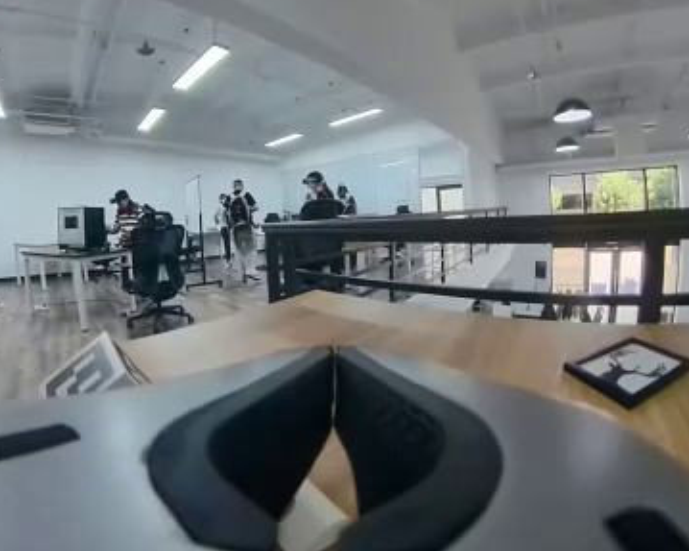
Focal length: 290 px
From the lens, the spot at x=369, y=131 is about 5.0 m away.
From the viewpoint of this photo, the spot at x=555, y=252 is 5.6 m away.
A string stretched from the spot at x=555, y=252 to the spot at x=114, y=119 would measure 9.1 m.
